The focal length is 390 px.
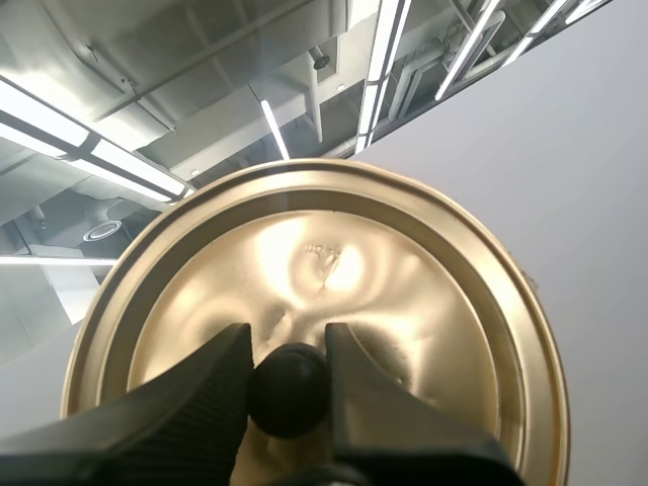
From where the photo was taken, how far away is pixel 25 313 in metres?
2.543

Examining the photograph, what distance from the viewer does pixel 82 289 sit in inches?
117.12

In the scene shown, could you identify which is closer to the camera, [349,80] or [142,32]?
[142,32]

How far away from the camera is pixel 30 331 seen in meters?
2.513

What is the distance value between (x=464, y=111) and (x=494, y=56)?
3.766m

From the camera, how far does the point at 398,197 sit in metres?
0.139

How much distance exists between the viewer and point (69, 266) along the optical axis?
117.49 inches

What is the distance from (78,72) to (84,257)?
6.215 feet

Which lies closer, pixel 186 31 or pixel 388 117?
pixel 186 31

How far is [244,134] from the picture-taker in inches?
121.44

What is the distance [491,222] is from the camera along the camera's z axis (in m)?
0.513

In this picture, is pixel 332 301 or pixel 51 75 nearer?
pixel 332 301

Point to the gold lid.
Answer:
(334, 262)

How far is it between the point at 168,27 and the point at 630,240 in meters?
1.898

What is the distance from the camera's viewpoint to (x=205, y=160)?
317.0cm

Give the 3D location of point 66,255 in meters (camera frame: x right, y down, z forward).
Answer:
(-1.996, 0.114, 2.937)

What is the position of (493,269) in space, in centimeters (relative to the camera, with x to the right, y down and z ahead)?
(5.4, 1.0, 12.9)

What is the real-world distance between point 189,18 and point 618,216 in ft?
6.044
